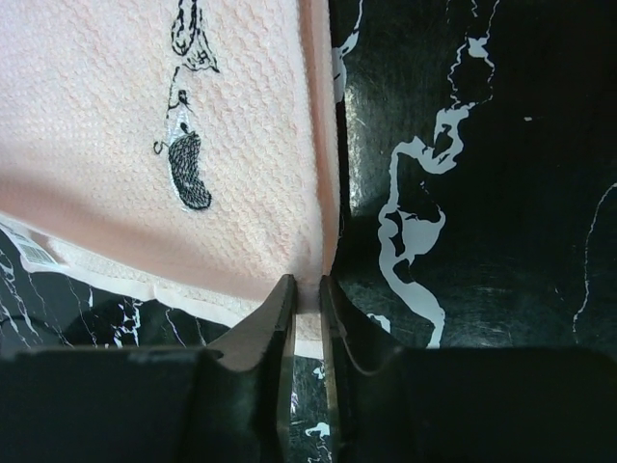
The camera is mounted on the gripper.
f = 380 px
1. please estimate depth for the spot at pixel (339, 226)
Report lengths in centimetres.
Around 14.7 centimeters.
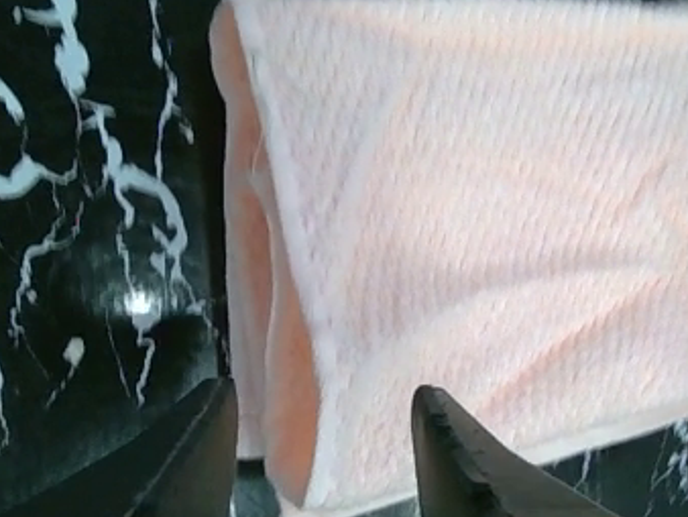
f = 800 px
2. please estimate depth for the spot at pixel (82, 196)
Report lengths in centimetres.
Around 21.4 centimeters.
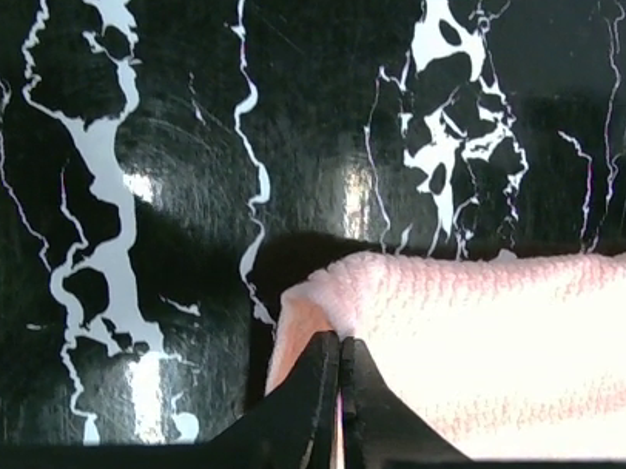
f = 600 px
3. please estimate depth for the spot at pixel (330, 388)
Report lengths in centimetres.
Around 10.4 centimeters.
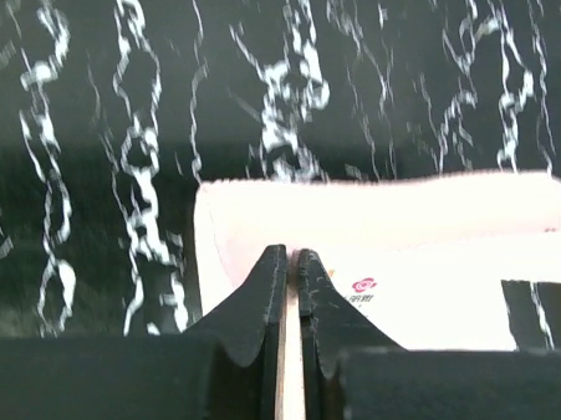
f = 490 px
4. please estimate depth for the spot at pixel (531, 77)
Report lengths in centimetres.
Around 45.0 centimeters.
